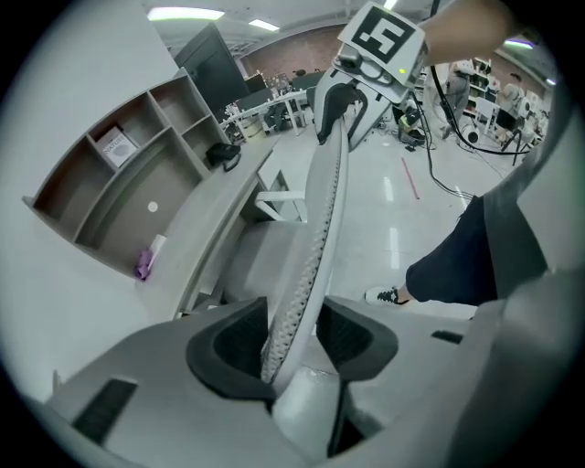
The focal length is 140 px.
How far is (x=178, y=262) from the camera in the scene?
391mm

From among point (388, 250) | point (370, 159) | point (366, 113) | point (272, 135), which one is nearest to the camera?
point (366, 113)

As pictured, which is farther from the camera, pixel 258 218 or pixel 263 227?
pixel 258 218

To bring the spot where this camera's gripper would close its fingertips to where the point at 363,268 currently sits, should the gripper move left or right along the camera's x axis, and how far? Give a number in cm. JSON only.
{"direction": "right", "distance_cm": 49.6}

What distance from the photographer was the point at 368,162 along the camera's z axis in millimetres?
1411

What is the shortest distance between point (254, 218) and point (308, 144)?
6.050 feet

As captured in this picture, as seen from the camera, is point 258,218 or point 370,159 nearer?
point 258,218

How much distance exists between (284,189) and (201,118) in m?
0.713

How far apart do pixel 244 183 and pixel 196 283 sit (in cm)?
40.8

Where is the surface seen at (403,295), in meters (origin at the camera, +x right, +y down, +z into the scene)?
(0.624, 0.349, 0.589)

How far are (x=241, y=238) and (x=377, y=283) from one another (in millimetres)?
910

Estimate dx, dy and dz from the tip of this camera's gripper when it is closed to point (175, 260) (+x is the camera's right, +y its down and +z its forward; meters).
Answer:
(-0.415, 0.050, 0.294)

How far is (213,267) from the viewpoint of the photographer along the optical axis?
0.790 metres

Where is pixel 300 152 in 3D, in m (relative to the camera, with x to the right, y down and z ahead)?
(0.170, -1.264, 1.998)

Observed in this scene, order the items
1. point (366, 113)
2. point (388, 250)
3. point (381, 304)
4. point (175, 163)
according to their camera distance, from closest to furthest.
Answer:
point (366, 113), point (175, 163), point (381, 304), point (388, 250)

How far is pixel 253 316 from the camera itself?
0.248 ft

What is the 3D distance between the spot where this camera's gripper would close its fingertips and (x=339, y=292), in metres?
0.856

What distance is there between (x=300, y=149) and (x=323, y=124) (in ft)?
7.310

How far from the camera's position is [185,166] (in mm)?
625

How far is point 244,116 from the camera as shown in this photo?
237.5 cm

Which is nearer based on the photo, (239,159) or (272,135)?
(239,159)

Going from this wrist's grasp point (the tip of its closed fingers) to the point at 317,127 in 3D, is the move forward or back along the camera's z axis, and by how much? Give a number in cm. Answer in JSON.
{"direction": "forward", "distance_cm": 6.7}

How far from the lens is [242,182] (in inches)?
20.70

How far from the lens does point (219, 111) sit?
2.313 metres

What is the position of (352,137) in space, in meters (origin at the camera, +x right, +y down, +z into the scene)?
(0.088, -0.133, 0.162)

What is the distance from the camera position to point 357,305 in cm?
7.2

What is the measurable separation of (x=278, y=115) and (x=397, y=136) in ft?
8.167
